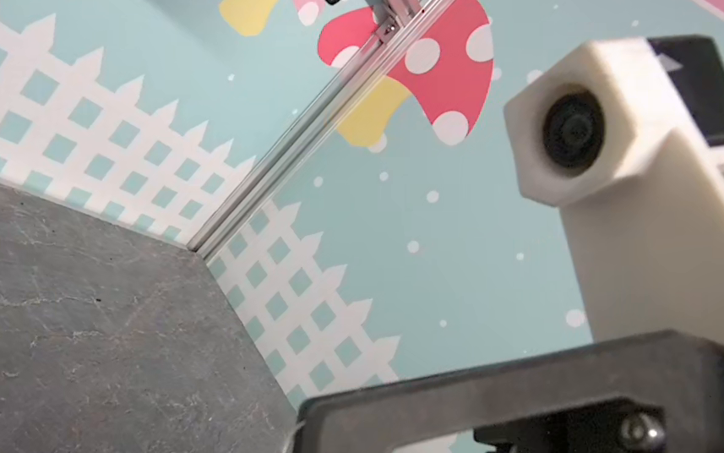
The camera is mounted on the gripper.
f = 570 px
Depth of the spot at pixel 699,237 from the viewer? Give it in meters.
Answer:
The camera is 0.149 m from the spot at pixel 699,237.
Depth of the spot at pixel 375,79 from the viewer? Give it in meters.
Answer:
The camera is 0.844 m from the spot at pixel 375,79.
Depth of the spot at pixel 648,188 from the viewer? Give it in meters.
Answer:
The camera is 0.156 m from the spot at pixel 648,188.
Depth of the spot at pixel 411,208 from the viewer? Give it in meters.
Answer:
The camera is 0.782 m from the spot at pixel 411,208.
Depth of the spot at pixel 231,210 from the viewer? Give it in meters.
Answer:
The camera is 0.857 m from the spot at pixel 231,210.
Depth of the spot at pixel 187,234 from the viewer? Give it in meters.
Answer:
The camera is 0.853 m from the spot at pixel 187,234.
